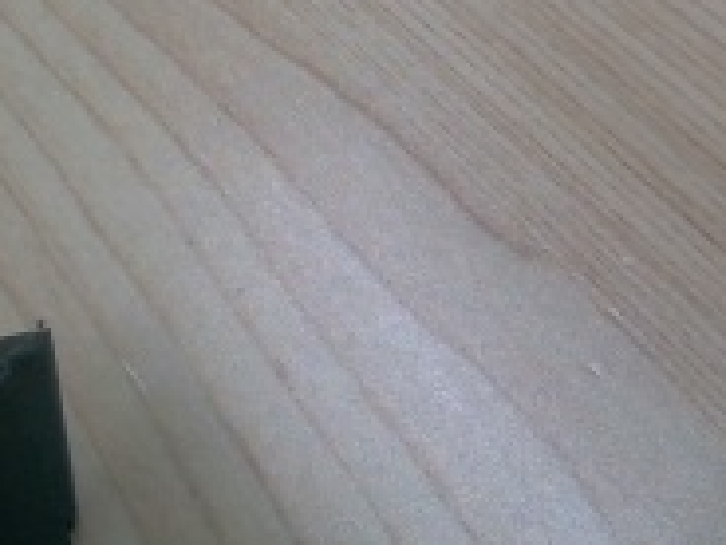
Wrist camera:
So how far is the surface at (132,317) from the surface at (258,183), in inches?
1.0 in
Next, the distance between the surface at (637,270) and the surface at (380,294). Report lengths in inches.
1.3 in
So how far away from us is the surface at (226,385) in this picture, in inches?
4.0 in
At what distance from the camera does the surface at (132,317) appear, in inches?
4.2 in
how far the surface at (633,357) from the surface at (72,104)
Report lengths in inches.
3.3 in
Find the distance between the surface at (633,357) and the camera. Report lengths in inches.
4.0 in
Does the surface at (637,270) lie beyond 1.8 in of the camera? Return a boolean.
True
